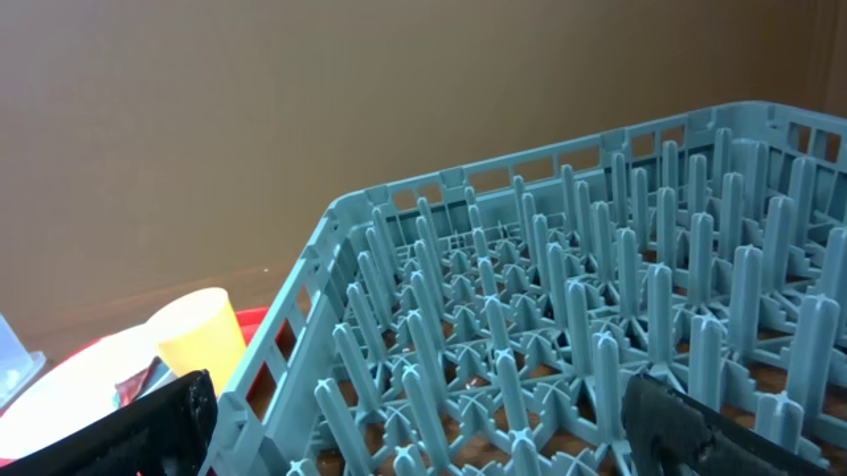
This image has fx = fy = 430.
the yellow cup left-right relation to gripper: Left
fingertip plane to the yellow cup: 0.223m
